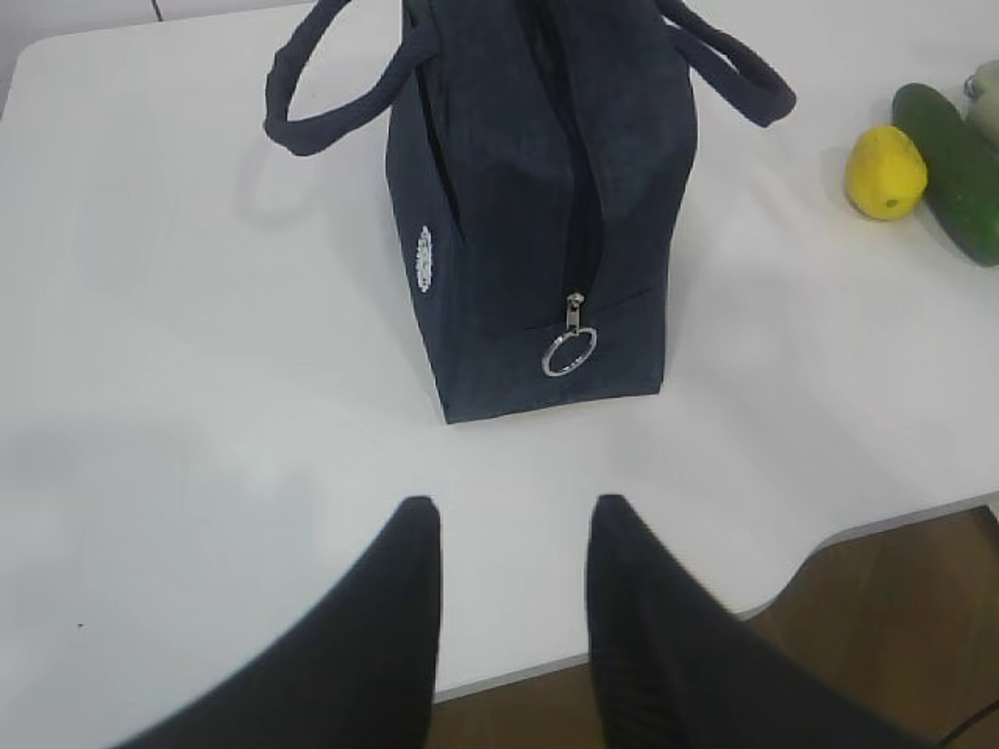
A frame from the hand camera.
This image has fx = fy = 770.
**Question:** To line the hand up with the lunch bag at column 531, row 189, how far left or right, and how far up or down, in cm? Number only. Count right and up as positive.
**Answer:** (+0.8, +2.7)

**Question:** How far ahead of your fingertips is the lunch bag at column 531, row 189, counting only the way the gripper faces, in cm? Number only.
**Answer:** 20.2

